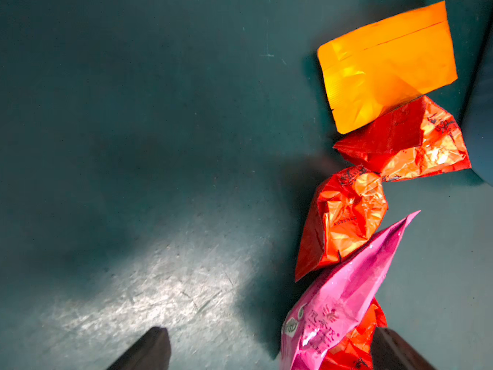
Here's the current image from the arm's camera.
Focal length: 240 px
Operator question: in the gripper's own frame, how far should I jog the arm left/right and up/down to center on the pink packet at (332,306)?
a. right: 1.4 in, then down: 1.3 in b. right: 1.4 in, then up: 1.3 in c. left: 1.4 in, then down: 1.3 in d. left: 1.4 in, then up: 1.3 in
a
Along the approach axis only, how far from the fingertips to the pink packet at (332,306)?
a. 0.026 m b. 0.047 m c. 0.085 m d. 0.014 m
b
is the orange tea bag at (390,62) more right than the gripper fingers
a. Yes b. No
a
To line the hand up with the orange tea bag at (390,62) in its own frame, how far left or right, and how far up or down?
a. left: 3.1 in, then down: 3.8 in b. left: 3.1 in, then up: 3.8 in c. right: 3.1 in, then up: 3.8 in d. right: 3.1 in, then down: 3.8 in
c
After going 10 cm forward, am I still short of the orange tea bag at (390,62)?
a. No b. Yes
b
